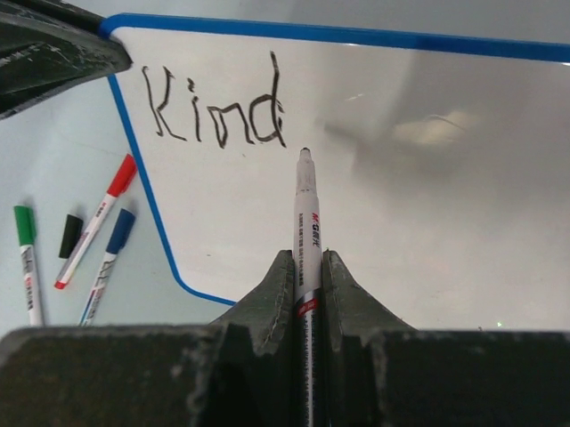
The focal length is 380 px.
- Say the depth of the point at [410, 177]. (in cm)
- Depth: 19.0 cm.
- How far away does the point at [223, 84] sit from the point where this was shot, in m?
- Its depth is about 0.195 m.
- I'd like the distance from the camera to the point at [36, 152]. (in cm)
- Its depth is about 41.4 cm.
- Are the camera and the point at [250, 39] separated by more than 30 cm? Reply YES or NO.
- NO
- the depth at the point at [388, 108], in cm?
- Roughly 17.2 cm from the viewpoint.
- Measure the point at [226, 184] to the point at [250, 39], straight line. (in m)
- It's about 0.089 m.
